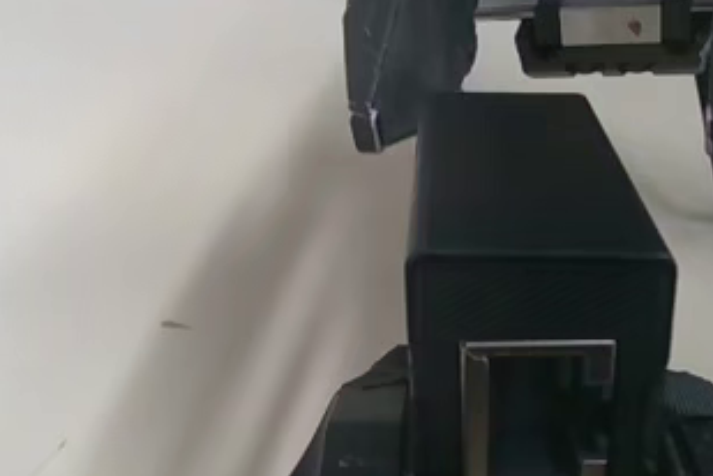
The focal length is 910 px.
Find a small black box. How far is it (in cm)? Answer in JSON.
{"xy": [541, 273], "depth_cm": 7.2}
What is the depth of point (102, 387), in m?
0.20
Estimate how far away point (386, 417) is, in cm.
8.0
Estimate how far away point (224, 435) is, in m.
0.20
